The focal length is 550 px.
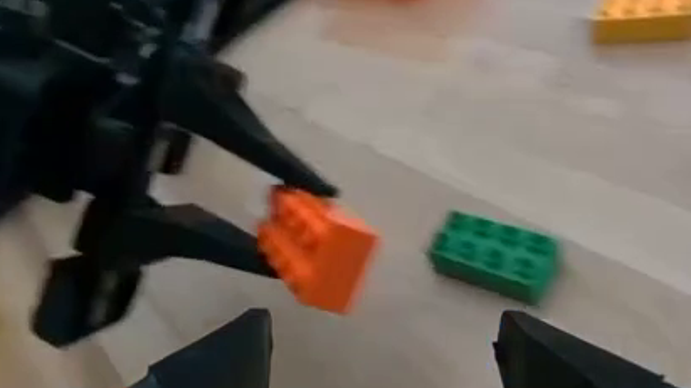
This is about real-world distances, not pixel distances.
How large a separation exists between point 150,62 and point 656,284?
25.0 centimetres

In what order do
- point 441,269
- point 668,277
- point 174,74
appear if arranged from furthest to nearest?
point 441,269 > point 668,277 > point 174,74

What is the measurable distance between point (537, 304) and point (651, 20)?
8.91 inches

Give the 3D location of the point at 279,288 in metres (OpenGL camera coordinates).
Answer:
(-0.042, -0.061, -0.345)

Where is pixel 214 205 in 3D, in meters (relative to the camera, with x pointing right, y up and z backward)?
(-0.105, -0.010, -0.434)

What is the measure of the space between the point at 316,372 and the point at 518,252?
125mm

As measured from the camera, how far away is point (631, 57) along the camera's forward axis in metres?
0.380

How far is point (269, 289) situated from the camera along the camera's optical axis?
347mm

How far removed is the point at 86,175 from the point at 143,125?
30 millimetres

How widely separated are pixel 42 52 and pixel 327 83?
1.115 ft

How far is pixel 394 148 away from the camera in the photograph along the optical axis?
15.88 inches

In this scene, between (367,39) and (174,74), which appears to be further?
(367,39)

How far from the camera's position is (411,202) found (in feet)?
1.175

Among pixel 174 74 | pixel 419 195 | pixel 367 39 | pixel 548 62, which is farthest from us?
pixel 367 39

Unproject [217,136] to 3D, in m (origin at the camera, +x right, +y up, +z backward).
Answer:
(-0.051, 0.023, -0.221)

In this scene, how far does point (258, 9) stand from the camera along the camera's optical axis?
65.8cm

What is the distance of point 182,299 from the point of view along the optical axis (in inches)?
14.58

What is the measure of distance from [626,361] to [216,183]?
0.406 meters

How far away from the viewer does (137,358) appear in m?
0.346

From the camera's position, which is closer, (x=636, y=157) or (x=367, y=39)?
(x=636, y=157)

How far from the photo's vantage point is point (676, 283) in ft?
0.839

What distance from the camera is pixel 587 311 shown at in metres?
0.262

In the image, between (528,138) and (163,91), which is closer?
(163,91)
